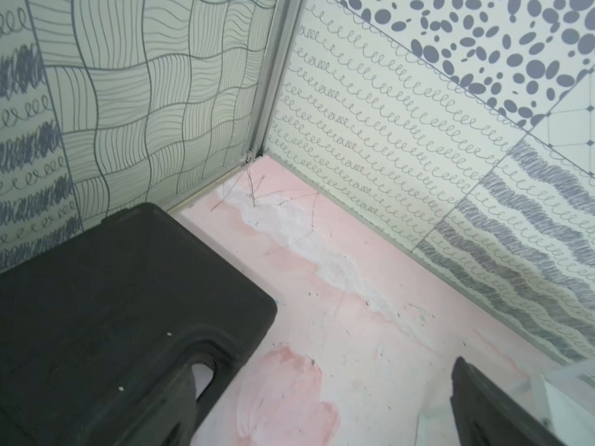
Input: Measure the sideways offset of the black case seen at (94, 306) from the jaws. Measure in centimeters. No need to be exact. Tell me briefly.
Output: Roughly 18 centimetres left.
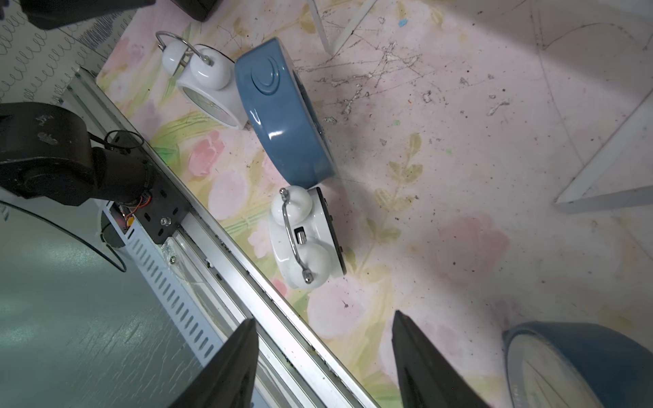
Input: Measure the sideways offset of the tilted blue clock seen at (286, 116) from the jaws. Measure in centimeters. No need to be exact. Tell me briefly.
Output: Roughly 3 centimetres left.
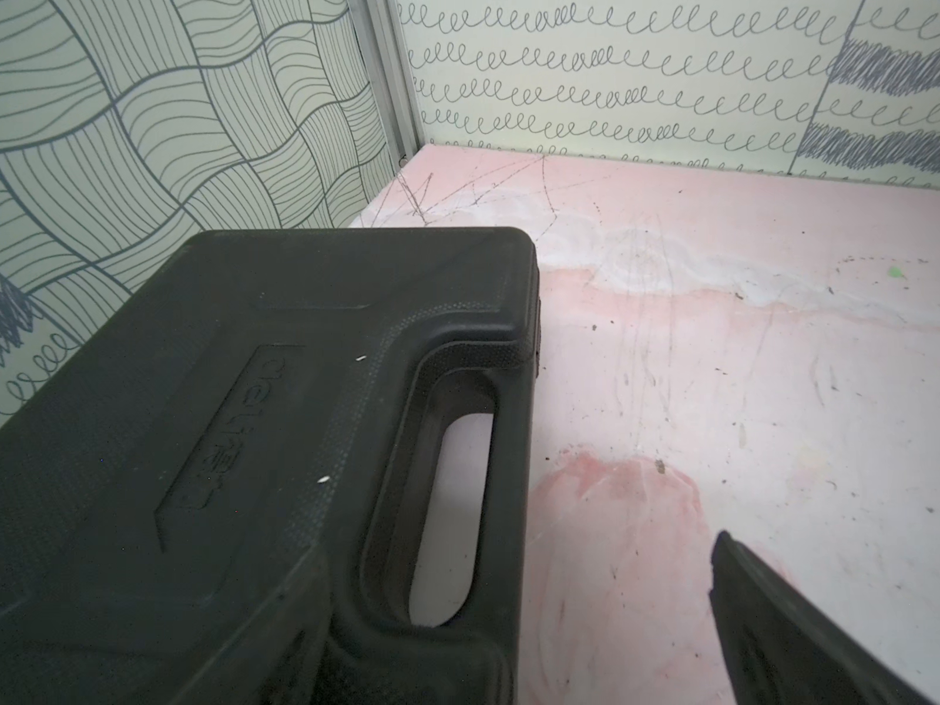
Input: Measure the sideways offset of the flat black plastic case seen at (241, 426) from the jaws. Measure in centimeters. No need to be exact. Tell me briefly.
Output: Roughly 9 centimetres left.
